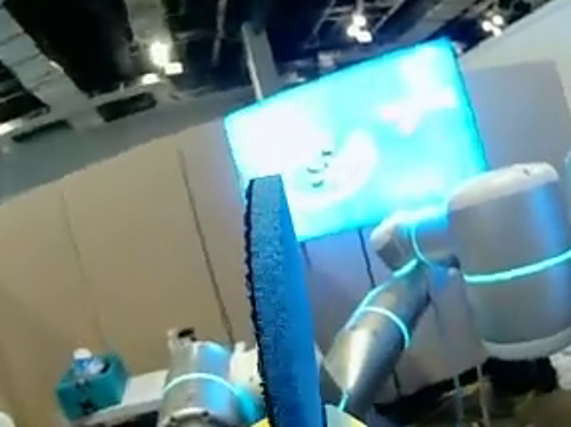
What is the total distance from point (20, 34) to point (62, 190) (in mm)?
4400

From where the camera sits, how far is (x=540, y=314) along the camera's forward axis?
0.315 m

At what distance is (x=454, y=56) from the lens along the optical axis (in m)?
1.431

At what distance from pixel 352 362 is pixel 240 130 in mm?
1446

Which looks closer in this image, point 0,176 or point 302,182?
point 302,182

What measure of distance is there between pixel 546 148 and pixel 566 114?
0.288 meters

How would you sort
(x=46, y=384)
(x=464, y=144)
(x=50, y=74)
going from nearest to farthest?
(x=464, y=144) < (x=46, y=384) < (x=50, y=74)

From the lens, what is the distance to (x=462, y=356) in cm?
230.0

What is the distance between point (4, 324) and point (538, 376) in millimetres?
3229

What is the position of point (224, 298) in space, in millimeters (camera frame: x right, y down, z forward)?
(-324, 444, 2186)

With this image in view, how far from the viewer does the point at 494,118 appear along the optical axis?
227.0 centimetres

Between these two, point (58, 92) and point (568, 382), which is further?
point (58, 92)

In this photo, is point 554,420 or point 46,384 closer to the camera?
point 554,420

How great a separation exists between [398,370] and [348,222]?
108.9 cm

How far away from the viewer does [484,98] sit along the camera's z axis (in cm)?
227.2

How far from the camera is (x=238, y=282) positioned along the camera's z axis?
2184mm

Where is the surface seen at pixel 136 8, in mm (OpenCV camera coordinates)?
(-2168, -2964, 5328)

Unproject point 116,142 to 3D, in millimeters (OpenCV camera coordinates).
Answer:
(-3281, -1407, 7697)

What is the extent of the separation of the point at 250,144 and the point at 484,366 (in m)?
1.873

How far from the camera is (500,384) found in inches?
82.72

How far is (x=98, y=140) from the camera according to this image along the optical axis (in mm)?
7629

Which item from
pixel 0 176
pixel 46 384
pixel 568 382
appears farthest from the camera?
pixel 0 176

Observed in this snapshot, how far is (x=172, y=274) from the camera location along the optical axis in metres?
2.200
